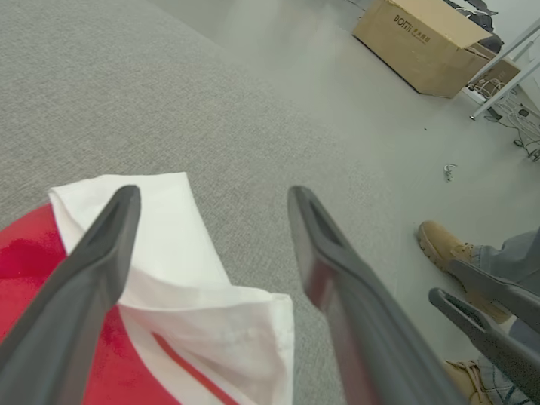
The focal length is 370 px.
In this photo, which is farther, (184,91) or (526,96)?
(526,96)

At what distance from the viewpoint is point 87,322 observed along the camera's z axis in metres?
0.067

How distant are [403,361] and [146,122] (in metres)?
0.240

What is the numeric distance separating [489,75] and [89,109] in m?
3.269

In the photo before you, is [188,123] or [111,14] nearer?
[188,123]

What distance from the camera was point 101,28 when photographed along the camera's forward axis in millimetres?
320

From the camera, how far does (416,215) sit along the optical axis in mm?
1277

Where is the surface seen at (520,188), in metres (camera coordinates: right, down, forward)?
(1.139, -0.071, 1.903)

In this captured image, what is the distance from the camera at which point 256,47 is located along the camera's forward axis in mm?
1605

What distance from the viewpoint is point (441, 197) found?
1454 millimetres

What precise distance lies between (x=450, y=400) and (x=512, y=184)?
83.34 inches

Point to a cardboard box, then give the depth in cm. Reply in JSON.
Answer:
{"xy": [421, 38], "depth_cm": 206.4}

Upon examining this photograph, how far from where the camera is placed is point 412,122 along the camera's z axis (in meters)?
1.833

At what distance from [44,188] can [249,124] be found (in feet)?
0.663

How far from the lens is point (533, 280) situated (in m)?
0.818

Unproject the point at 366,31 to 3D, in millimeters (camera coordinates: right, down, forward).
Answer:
(573, -1023, 2269)

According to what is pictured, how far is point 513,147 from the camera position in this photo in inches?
92.34

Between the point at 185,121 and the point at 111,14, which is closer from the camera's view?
the point at 185,121
